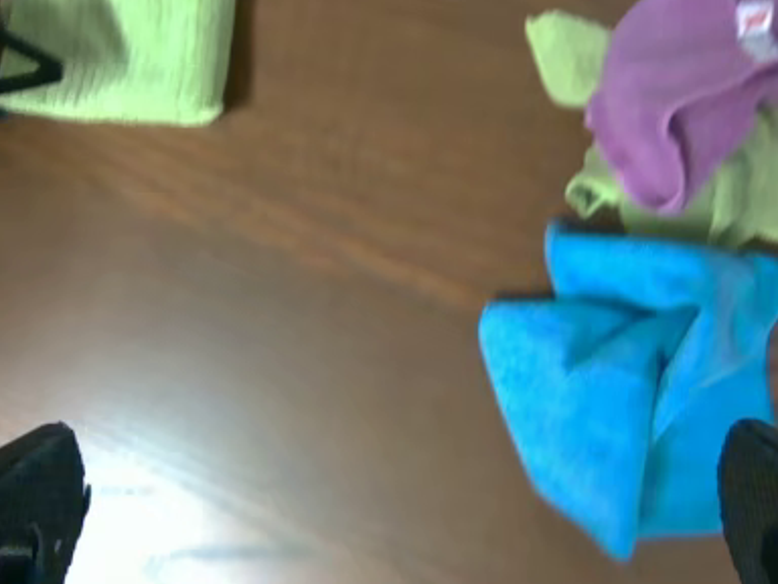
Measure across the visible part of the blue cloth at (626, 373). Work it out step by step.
Physical size ~ 17.8 cm
Edges: (603, 546), (644, 240)
Size in the image = sqrt((644 - 603)**2 + (546 - 240)**2) = 309 px
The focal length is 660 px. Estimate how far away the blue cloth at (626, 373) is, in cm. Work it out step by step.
Depth = focal length * physical size / size in the image = 660 * 17.8 / 309 = 38.0 cm
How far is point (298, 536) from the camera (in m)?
0.432
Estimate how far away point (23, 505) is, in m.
0.081
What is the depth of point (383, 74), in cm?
48.0
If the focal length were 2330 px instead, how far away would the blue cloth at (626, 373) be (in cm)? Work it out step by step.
Depth = focal length * physical size / size in the image = 2330 * 17.8 / 309 = 134.2 cm
